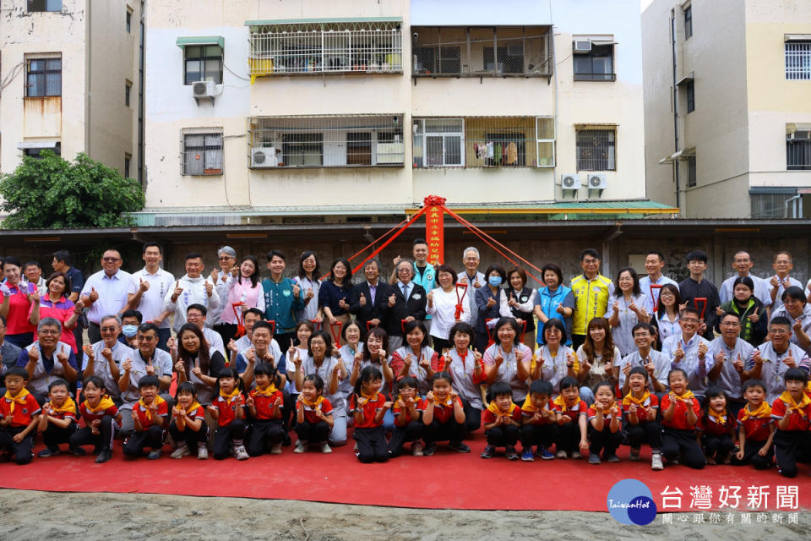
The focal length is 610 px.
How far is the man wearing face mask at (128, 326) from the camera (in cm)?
622.7
